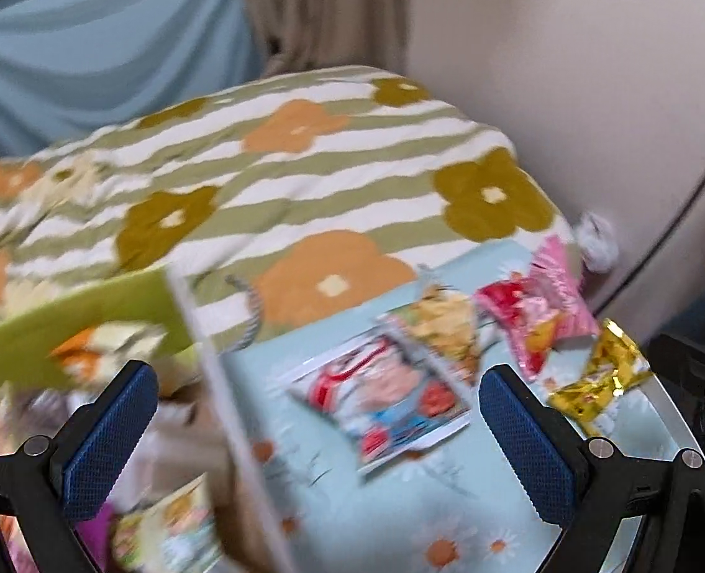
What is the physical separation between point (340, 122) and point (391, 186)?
26.9 centimetres

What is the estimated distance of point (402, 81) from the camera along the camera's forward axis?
109.8 centimetres

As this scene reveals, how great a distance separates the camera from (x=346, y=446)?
1.034 ft

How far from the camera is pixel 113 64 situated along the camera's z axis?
3.270ft

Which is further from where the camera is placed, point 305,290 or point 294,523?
point 305,290

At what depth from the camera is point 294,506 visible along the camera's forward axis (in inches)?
10.99

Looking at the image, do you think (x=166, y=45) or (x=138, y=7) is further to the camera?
(x=166, y=45)

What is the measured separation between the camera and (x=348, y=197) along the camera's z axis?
0.777 m

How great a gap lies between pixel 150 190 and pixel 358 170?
484 millimetres

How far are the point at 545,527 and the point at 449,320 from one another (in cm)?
21.7

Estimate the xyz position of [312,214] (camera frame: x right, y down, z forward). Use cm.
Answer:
(-7.9, -14.2, 74.7)

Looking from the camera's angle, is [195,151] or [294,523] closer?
[294,523]

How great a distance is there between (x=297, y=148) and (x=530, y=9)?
2.419ft

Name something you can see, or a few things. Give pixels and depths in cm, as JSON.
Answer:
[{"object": "green storage box", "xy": [209, 366], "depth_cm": 22.5}]

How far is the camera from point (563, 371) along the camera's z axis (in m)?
0.355

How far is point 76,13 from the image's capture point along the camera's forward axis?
773 mm

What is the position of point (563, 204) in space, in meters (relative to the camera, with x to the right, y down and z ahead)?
(0.603, -0.220, 0.954)

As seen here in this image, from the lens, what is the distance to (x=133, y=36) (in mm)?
965
